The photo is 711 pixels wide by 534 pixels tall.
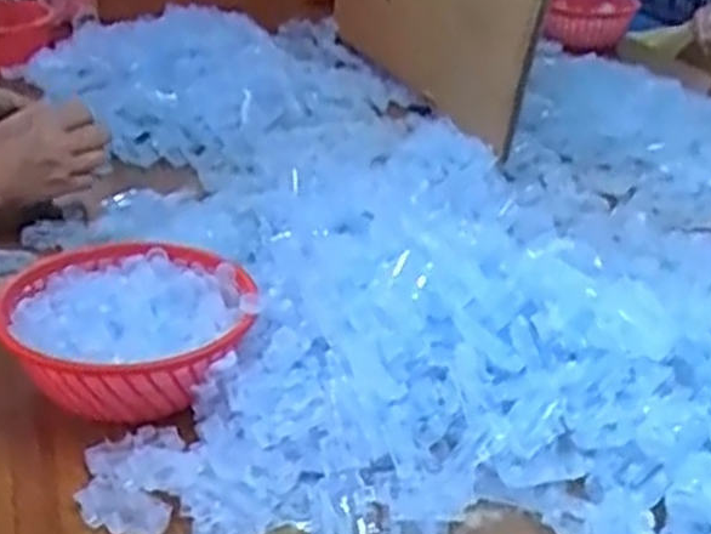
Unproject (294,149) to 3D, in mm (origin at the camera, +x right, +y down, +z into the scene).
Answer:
(-69, -132, 1090)

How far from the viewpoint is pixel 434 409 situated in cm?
71.3

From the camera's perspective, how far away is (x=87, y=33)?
4.624 ft

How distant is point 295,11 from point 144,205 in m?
0.683

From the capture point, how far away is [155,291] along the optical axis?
786mm

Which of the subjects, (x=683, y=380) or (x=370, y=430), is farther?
(x=683, y=380)

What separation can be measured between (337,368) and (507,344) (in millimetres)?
143

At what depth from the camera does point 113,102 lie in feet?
4.167

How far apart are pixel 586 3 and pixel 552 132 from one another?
22.58 inches

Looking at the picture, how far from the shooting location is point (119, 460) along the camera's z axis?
68.0 centimetres

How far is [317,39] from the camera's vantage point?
1542 millimetres

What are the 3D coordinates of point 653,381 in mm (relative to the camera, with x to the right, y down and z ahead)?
(227, 88, 731)

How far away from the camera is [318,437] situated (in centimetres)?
67.7

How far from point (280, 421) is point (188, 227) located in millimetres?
307

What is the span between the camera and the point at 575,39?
1634 mm

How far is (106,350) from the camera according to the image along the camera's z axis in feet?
2.291

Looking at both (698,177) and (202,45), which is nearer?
(698,177)

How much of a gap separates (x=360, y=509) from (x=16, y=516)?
0.237 m

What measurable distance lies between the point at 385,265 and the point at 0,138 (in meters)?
0.421

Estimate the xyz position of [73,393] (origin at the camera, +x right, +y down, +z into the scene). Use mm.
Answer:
(-203, 91, 684)

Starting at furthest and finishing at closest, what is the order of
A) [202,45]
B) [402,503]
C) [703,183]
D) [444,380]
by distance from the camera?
1. [202,45]
2. [703,183]
3. [444,380]
4. [402,503]

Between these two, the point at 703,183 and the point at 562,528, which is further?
the point at 703,183

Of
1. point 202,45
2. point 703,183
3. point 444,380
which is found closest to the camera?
point 444,380
